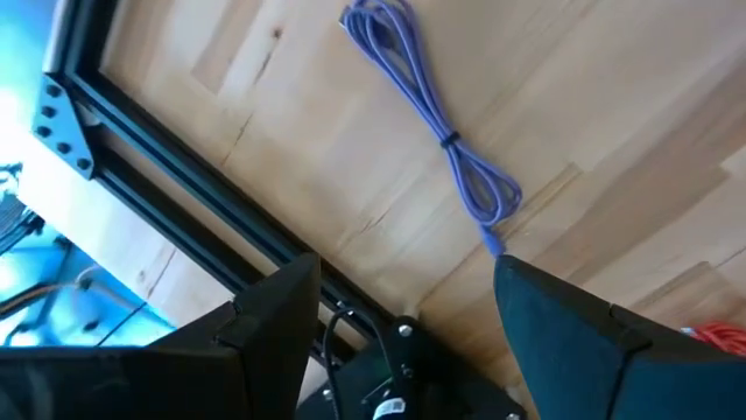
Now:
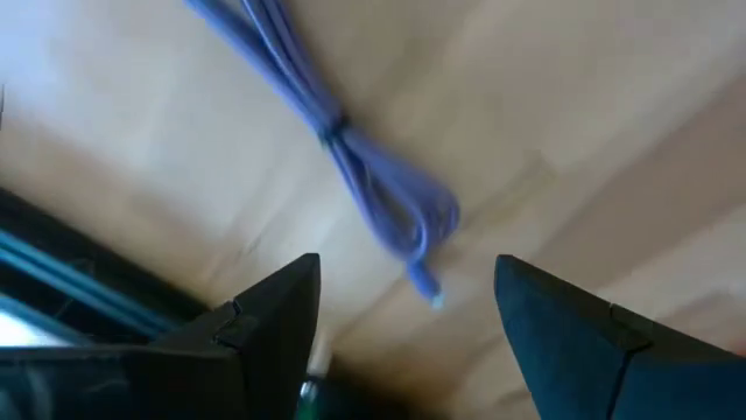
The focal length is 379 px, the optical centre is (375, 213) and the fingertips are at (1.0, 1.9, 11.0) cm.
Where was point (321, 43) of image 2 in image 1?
[447, 91]
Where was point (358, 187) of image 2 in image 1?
[460, 176]
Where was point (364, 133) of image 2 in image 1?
[466, 143]
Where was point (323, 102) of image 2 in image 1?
[446, 123]
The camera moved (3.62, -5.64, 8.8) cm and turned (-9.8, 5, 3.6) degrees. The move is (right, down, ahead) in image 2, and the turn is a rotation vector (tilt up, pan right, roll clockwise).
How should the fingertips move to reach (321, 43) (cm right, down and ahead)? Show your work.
Same point in image 1: (447, 91)
Lens distortion: small
With the camera's turn undone = (447, 91) rotated by (9.8, -5, -3.6) degrees = (407, 13)
Parallax in x = 407 - 321 = 86 px
Pixels from centre = 407 - 375 = 32 px
Depth = (focal length * move right - pixels from centre * move ahead) / parallax = (379 * 3.62 - 32 * 8.8) / 86 = (1371.98 - 281.6) / 86 = 1090.38 / 86 = 12.7 cm
Right of the camera = (x - centre x) * depth / focal length = (321 - 375) * 12.7 / 379 = -1.8 cm
Down from the camera = (y - centre y) * depth / focal length = (43 - 213) * 12.7 / 379 = -5.7 cm
Offset = (right, down, depth) - fingertips = (-1.8, -5.7, 12.7) - (1.0, 1.9, 11.0) = (-2.8, -7.6, 1.7) cm
Is that point where the fingertips would close? no
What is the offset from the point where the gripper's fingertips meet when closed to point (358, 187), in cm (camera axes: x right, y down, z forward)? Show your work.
Same point in image 1: (460, 176)
Lens distortion: small
With the camera's turn undone = (460, 176) rotated by (9.8, -5, -3.6) degrees = (423, 106)
Parallax in y = 106 - 187 = -81 px
Pixels from centre = 106 - 213 = -107 px
Depth = (focal length * move down - pixels from centre * move ahead) / parallax = (379 * (-5.64) - (-107) * 8.8) / (-81) = (-2137.56 - (-941.6)) / (-81) = -1195.96 / (-81) = 14.8 cm
Right of the camera = (x - centre x) * depth / focal length = (358 - 375) * 14.8 / 379 = -0.7 cm
Down from the camera = (y - centre y) * depth / focal length = (187 - 213) * 14.8 / 379 = -1.0 cm
Offset = (right, down, depth) - fingertips = (-0.7, -1.0, 14.8) - (1.0, 1.9, 11.0) = (-1.7, -2.9, 3.8) cm
Is that point where the fingertips would close? no
